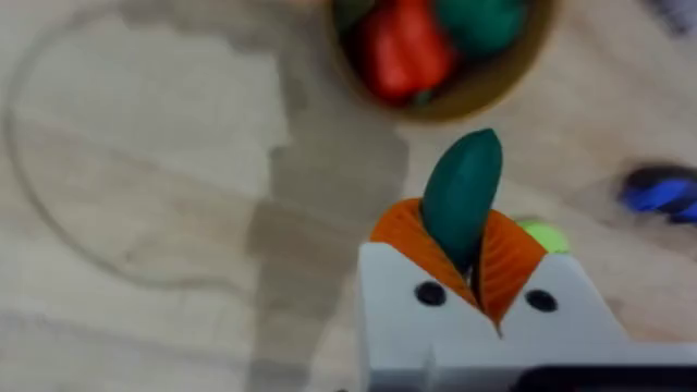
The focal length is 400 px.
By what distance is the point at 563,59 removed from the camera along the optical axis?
13.68 inches

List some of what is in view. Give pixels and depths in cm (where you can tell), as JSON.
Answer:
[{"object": "vegetable", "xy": [461, 195]}, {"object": "orange bucket", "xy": [457, 98], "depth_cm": 26.6}]

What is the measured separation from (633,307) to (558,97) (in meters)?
0.285

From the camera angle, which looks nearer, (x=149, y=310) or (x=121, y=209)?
(x=121, y=209)

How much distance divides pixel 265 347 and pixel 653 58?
0.450m

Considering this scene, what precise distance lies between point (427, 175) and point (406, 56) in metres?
0.128

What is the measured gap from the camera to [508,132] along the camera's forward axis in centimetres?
35.8

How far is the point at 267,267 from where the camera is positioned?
0.343 meters

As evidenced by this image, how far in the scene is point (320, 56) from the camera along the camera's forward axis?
29.9cm

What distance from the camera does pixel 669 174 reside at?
41.9cm

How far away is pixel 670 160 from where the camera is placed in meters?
0.413

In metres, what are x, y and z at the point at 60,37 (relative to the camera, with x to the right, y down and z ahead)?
(-0.186, -0.106, 0.259)

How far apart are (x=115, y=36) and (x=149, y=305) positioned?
20.6cm

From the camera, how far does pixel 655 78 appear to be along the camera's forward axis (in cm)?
37.7

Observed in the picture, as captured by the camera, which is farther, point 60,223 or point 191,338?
point 191,338

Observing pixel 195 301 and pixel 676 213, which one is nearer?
pixel 195 301

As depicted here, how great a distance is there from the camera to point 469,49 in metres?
0.247

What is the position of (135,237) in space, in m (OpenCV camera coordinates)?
(-0.164, 0.030, 0.309)
